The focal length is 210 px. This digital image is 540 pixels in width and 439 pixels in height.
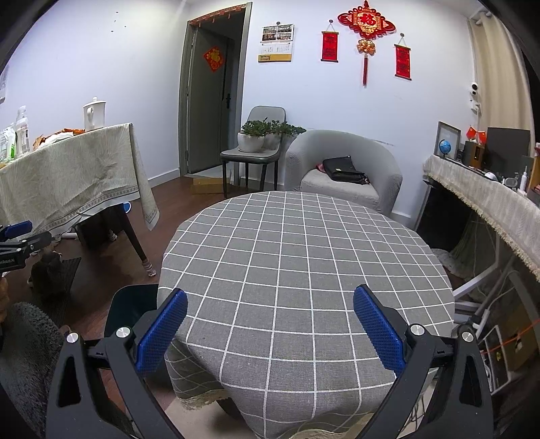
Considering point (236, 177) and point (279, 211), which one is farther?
point (236, 177)

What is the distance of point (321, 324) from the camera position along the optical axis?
0.198 metres

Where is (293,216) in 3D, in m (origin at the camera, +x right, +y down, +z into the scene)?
(0.047, -0.023, 0.413)

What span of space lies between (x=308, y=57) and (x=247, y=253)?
1.825 metres

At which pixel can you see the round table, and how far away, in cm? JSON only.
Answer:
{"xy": [304, 270], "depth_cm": 27.4}

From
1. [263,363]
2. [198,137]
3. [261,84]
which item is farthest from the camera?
[198,137]

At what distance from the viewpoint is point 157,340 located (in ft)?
0.231

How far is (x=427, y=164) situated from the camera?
127.1 cm

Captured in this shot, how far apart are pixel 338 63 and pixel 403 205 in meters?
1.342

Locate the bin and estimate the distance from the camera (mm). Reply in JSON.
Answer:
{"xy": [130, 314], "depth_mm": 507}

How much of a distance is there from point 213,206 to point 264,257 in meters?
0.195

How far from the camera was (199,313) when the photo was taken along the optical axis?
198mm

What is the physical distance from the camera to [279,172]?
1.878 meters

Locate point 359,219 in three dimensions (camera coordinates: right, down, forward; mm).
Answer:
(198, -19, 429)

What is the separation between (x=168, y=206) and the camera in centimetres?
161.8

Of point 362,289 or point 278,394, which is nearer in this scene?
point 362,289

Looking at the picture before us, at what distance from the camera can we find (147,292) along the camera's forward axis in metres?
0.519

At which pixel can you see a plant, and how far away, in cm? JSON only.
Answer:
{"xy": [256, 135], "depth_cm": 141.5}

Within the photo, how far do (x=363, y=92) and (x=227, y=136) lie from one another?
2.146 m

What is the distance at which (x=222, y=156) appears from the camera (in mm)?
1509

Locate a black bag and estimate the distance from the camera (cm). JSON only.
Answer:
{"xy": [342, 168], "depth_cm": 132.6}
